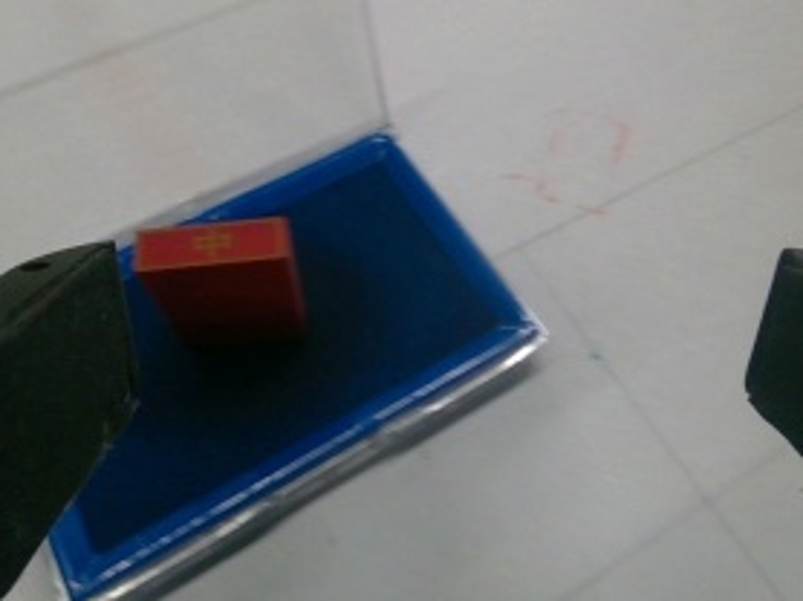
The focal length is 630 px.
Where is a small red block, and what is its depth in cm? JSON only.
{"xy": [223, 278], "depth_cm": 13.9}
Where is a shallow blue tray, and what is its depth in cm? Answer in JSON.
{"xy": [437, 304], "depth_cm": 17.7}
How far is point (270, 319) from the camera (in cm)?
15.9
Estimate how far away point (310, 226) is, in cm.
18.7
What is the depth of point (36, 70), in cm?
22.8
